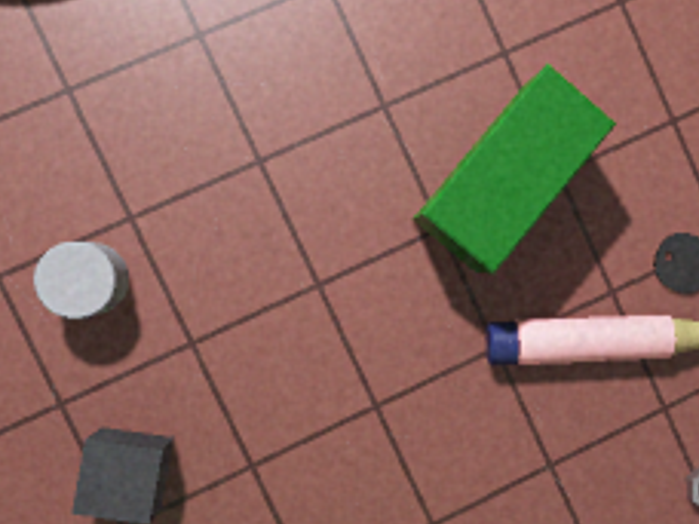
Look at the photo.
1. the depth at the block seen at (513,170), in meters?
It's 0.380 meters away.
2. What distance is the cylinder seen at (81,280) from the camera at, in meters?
Its depth is about 0.403 meters.
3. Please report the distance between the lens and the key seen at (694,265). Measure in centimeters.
About 43.2 centimeters from the camera.
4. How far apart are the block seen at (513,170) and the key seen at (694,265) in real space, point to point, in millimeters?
About 109 millimeters.
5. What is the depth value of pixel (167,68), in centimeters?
Close to 43.1 centimeters.
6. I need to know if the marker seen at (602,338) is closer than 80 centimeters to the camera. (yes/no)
yes
